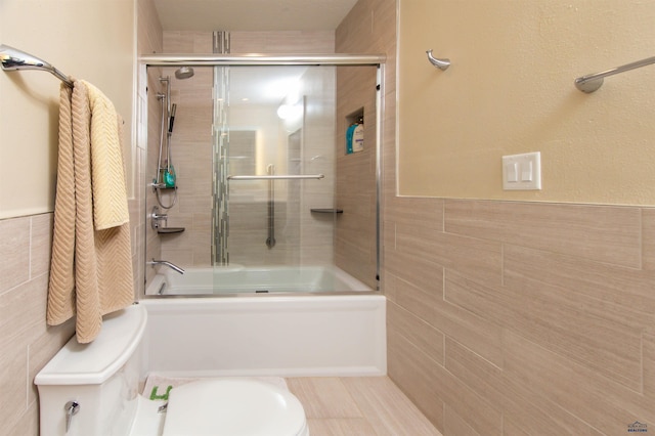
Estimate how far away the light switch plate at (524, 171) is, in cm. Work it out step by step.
Edge pixels: (502, 170), (541, 170)
Actual size ≈ 11.4 cm
Size in the image = 541 − 502 = 39 px
Focal length ≈ 390 px
Distance from the camera = focal length × actual size ÷ size in the image = 390 × 11.4 ÷ 39 = 114.0 cm
